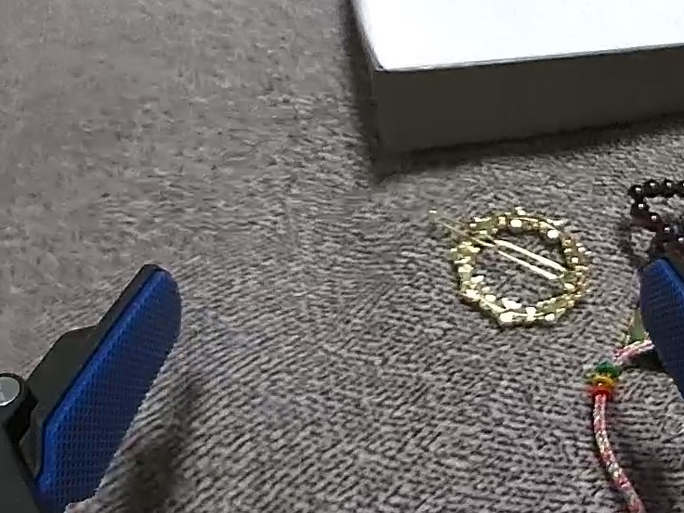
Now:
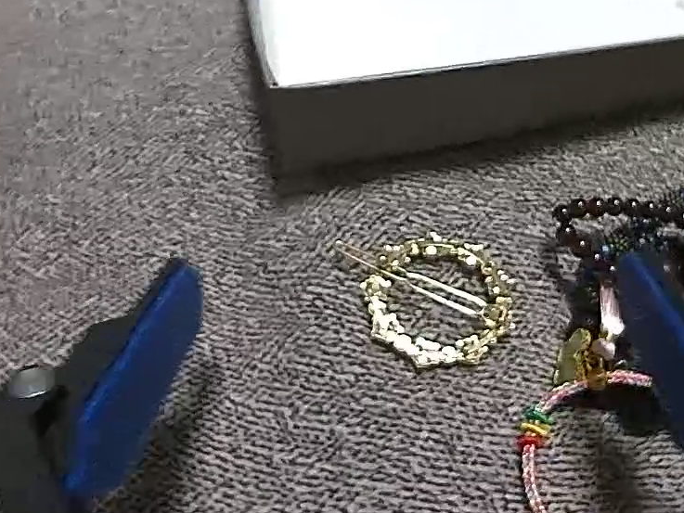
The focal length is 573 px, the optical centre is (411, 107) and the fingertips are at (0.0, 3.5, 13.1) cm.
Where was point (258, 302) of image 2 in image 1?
[354, 267]
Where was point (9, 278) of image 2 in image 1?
[113, 239]
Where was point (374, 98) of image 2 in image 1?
[468, 85]
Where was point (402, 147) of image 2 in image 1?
[491, 134]
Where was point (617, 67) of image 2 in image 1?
out of view
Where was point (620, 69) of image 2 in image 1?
out of view
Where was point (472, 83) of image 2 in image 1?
[556, 74]
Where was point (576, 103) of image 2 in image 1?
[651, 100]
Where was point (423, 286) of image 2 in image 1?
[509, 252]
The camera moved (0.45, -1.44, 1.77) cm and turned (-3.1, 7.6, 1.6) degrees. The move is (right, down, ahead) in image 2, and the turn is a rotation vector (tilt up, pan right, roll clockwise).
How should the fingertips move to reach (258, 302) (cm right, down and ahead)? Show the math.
Match in image 1: (354, 267)
Lens distortion: too large to triangulate
Depth ≈ 14.5 cm
Right of the camera ≈ -4.1 cm
Down from the camera ≈ 5.3 cm
Offset = (right, down, depth) − fingertips = (-4.1, 5.3, 14.5) − (0.0, 3.5, 13.1) = (-4.1, 1.8, 1.4) cm
Is that point where the fingertips would close? no
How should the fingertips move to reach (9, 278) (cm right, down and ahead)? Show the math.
Match in image 1: (113, 239)
Lens distortion: too large to triangulate
Depth ≈ 13.8 cm
Right of the camera ≈ -12.3 cm
Down from the camera ≈ 5.2 cm
Offset = (right, down, depth) − fingertips = (-12.3, 5.2, 13.8) − (0.0, 3.5, 13.1) = (-12.3, 1.7, 0.7) cm
Is that point where the fingertips would close? no
